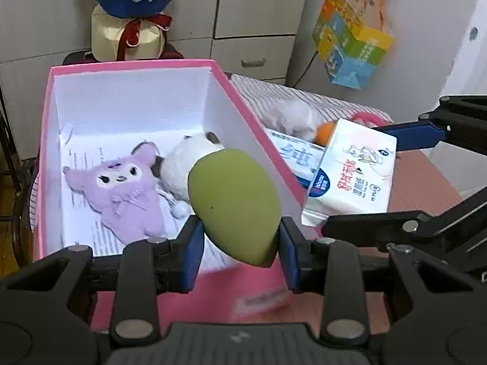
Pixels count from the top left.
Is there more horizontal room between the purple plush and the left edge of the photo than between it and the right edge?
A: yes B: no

B

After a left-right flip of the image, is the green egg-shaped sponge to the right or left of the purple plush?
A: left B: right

A

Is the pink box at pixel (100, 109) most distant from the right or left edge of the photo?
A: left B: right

B

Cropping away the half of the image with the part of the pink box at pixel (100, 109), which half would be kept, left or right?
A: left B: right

B

